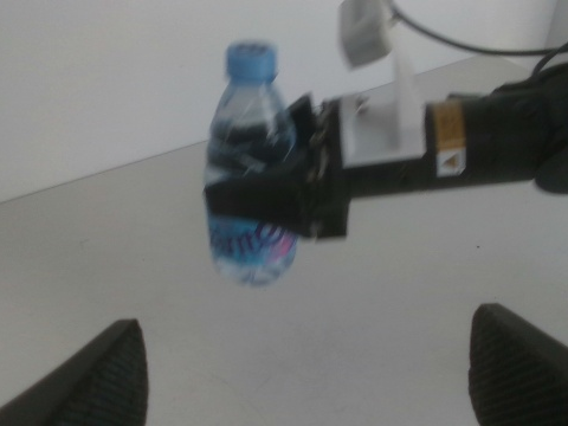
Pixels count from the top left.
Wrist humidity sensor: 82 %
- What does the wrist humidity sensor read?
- The wrist humidity sensor reads 82 %.
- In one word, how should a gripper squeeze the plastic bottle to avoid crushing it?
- Gently
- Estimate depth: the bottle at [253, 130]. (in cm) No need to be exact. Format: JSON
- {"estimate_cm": 33}
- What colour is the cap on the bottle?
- The cap is blue.
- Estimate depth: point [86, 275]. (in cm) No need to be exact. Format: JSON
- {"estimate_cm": 54}
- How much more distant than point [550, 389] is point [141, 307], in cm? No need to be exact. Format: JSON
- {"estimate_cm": 42}
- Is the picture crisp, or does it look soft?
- The picture looks soft and somewhat blurry.
